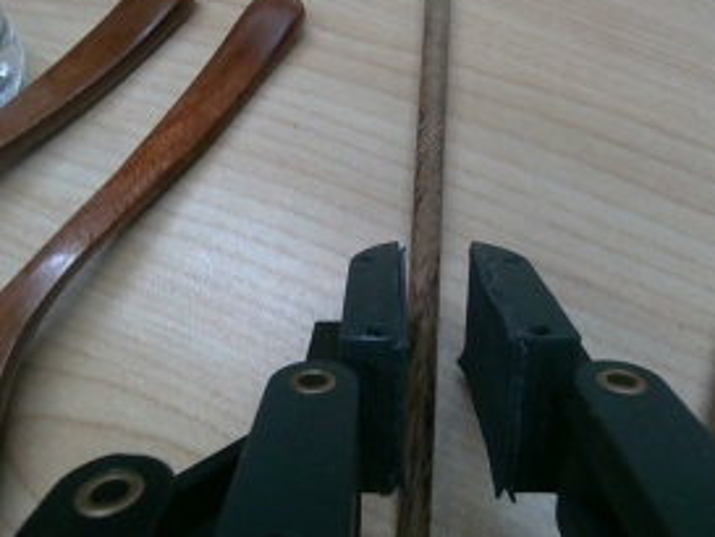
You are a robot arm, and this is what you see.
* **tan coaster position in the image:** Not in this picture
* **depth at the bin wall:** Can't see any bin wall
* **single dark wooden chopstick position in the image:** (430, 137)
